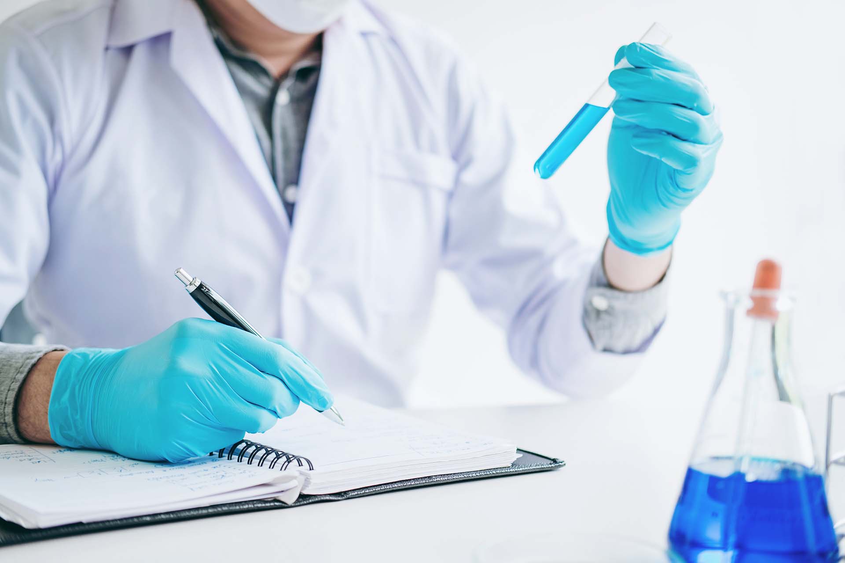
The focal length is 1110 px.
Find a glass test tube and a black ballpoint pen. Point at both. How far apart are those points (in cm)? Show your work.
Glass test tube: pixel (590, 113), depth ≈ 73.3 cm
Black ballpoint pen: pixel (229, 316), depth ≈ 69.0 cm
Difference in the image plane ≈ 26.7 cm
Depth difference = 73.3 - 69.0 = 4.3 cm
Distance = √(difference in the image plane² + depth difference²) = √(26.7² + 4.3²) = 27.0 cm
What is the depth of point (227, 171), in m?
0.987
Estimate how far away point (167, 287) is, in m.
0.974
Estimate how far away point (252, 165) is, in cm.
97.6
